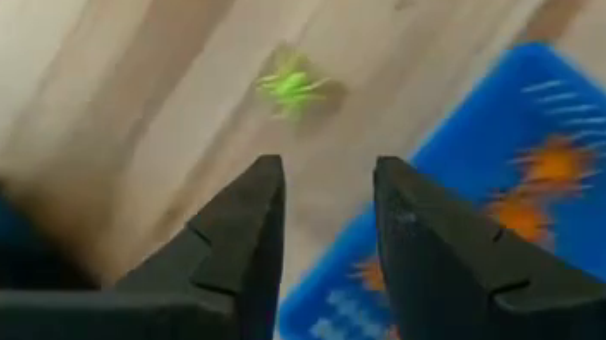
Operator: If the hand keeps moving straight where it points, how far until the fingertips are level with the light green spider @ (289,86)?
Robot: approx. 16.5 cm
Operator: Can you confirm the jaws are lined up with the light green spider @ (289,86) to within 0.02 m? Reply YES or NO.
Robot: NO
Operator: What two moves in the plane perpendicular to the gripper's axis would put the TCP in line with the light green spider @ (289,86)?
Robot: left: 0.8 cm, down: 3.9 cm
